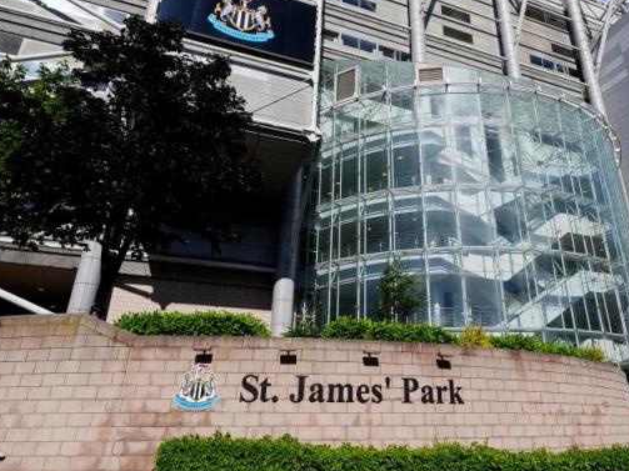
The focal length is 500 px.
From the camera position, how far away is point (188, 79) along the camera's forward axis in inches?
582

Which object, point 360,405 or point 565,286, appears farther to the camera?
point 565,286

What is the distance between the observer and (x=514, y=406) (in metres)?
12.8

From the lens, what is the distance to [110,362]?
37.6ft

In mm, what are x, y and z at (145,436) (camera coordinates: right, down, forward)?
(-3239, 3940, 11090)

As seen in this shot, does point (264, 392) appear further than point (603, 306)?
No

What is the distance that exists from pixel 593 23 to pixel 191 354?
164ft

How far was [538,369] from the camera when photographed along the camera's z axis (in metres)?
13.4

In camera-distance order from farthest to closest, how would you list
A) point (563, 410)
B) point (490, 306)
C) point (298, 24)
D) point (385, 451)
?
point (298, 24), point (490, 306), point (563, 410), point (385, 451)

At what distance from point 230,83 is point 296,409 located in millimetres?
14135

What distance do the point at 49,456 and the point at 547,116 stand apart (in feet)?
75.5

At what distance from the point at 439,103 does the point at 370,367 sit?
15092mm

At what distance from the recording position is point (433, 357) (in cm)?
1253

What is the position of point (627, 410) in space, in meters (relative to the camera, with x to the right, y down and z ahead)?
(10.10, 5.60, 15.54)

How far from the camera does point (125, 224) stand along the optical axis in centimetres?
1483

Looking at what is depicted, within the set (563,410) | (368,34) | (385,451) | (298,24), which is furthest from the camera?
(368,34)

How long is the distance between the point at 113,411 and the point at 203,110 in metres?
8.08

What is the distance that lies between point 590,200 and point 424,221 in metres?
8.86

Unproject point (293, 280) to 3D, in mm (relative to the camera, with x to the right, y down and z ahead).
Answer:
(-784, 1979, 24028)

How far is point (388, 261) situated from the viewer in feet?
68.3

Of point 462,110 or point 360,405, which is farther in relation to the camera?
point 462,110

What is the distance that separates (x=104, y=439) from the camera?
11.0 metres

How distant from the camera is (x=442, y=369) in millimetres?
12505
